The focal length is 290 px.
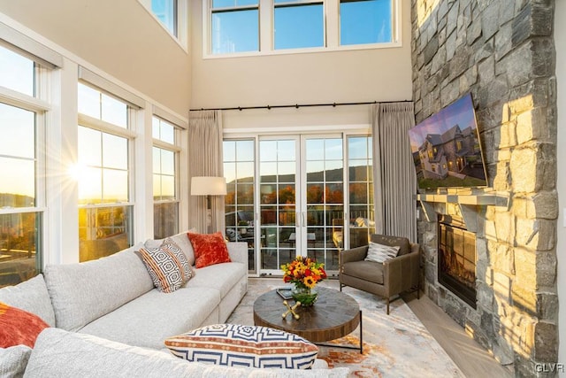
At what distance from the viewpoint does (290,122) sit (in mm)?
4547

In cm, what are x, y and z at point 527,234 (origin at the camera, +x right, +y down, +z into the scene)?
(171, 32, 202)

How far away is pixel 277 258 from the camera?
4684mm

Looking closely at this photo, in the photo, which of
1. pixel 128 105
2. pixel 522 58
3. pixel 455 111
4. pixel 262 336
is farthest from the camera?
pixel 128 105

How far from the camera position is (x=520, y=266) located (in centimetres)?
209

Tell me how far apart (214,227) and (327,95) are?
272cm

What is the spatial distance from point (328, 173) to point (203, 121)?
2.14 metres

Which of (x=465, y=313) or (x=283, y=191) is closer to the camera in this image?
(x=465, y=313)

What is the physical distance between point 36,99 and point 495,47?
3598mm

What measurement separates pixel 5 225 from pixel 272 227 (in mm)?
3228

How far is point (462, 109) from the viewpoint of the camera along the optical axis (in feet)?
8.30

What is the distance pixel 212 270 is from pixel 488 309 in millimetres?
2661

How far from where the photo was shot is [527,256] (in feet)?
6.63

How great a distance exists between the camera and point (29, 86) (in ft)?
7.13

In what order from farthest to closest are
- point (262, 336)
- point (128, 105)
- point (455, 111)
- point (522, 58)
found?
1. point (128, 105)
2. point (455, 111)
3. point (522, 58)
4. point (262, 336)

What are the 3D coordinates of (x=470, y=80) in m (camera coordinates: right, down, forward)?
(1.75, -1.01, 2.70)

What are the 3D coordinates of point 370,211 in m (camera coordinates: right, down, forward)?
(1.36, 0.34, 4.48)

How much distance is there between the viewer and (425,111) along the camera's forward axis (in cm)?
382

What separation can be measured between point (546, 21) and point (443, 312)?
2809 mm

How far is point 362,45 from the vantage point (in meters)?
4.41

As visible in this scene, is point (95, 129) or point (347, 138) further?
point (347, 138)

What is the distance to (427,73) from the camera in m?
3.73

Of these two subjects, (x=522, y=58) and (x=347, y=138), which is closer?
(x=522, y=58)
